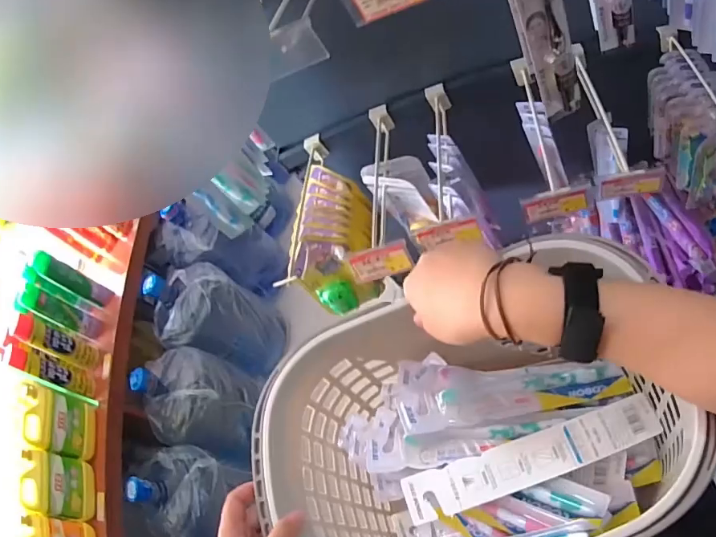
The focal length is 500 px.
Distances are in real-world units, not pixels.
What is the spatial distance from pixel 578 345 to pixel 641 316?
45 millimetres

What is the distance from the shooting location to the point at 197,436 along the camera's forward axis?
1.140 metres

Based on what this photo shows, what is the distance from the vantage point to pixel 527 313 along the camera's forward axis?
282mm

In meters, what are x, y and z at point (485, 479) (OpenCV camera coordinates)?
(0.100, 0.174, 0.371)

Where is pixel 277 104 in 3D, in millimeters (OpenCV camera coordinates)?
(-151, -277, 808)

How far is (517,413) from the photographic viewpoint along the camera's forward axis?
1.311 feet

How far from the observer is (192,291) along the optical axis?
49.73 inches

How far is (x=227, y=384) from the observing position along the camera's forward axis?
1201 mm

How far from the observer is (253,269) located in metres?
1.606

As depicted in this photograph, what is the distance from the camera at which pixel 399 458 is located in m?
0.411

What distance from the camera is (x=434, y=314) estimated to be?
35.4cm

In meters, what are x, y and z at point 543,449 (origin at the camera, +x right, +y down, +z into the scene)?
(0.153, 0.153, 0.374)

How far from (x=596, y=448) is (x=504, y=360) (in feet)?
0.526

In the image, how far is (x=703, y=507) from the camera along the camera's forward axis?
0.226m
